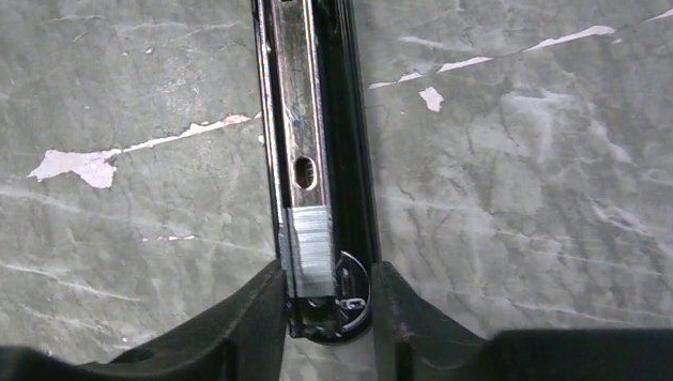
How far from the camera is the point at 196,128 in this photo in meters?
0.17

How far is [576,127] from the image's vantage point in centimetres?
15.5

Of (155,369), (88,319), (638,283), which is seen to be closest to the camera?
(155,369)

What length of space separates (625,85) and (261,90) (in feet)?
0.40

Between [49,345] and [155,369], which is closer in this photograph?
[155,369]

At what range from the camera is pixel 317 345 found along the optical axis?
0.17 metres

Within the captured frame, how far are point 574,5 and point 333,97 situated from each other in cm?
8.5

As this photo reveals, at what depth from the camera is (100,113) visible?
0.572 feet

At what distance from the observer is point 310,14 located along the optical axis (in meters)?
0.15

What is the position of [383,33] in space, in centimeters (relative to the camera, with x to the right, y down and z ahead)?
(1.6, -5.3, 16.1)

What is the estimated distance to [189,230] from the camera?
6.79 inches

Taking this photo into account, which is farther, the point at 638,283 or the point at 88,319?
the point at 88,319

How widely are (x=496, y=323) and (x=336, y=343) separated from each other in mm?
57

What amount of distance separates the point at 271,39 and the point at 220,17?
0.081 feet

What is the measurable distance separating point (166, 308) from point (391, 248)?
0.288ft

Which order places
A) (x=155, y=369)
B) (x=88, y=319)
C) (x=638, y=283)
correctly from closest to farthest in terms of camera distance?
(x=155, y=369) → (x=638, y=283) → (x=88, y=319)

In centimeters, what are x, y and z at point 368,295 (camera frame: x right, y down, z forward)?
(1.1, 3.5, 15.3)

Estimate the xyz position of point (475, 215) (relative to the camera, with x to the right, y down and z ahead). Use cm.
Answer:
(4.8, 0.9, 16.0)

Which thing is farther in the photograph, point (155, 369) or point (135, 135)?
point (135, 135)

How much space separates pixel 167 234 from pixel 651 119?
174 mm

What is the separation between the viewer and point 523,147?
0.16m

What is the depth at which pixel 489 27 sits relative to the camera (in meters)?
0.16

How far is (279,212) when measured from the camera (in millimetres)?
154
